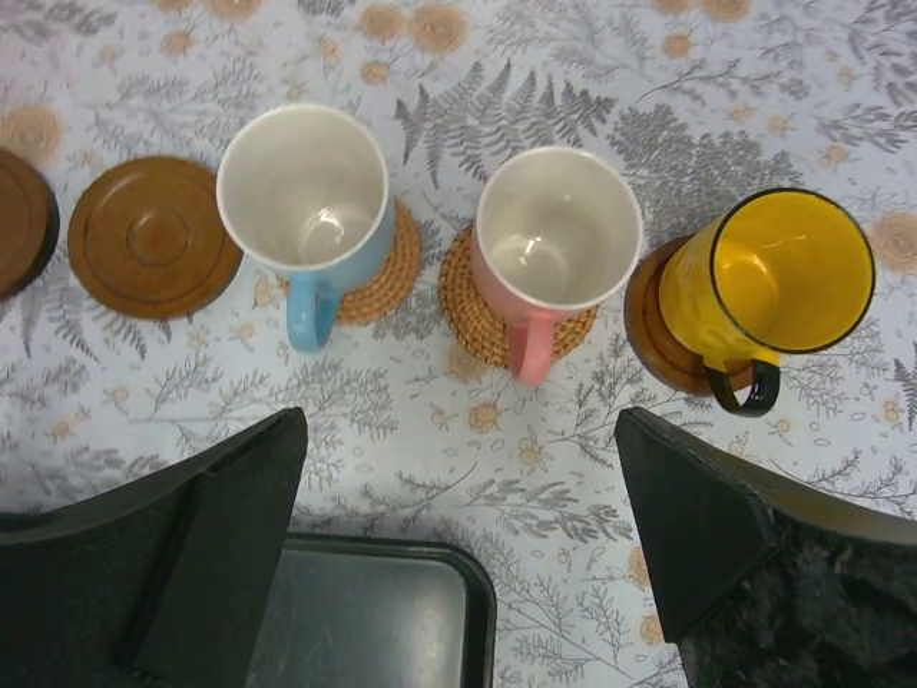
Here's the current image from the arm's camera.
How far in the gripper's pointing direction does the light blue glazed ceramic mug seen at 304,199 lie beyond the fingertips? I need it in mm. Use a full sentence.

In the gripper's forward direction, the gap from the tips to the light blue glazed ceramic mug seen at 304,199 measures 211mm.

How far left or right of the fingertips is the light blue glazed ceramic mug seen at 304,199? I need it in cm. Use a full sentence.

The arm's lateral step to align the jaws with the light blue glazed ceramic mug seen at 304,199 is 9.8cm to the left.

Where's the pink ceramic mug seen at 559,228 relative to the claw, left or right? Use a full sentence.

Compared with the jaws, the pink ceramic mug seen at 559,228 is off to the right.

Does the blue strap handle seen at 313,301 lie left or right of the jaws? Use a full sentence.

To bring the tool in line with the blue strap handle seen at 313,301, nudge it left.

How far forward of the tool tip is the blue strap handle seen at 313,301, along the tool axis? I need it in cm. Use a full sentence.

To be level with the blue strap handle seen at 313,301, the gripper must still advance 10.8cm.

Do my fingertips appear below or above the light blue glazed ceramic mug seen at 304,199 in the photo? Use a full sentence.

The fingertips appear below the light blue glazed ceramic mug seen at 304,199 in the photo.

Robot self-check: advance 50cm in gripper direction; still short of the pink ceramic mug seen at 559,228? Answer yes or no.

No

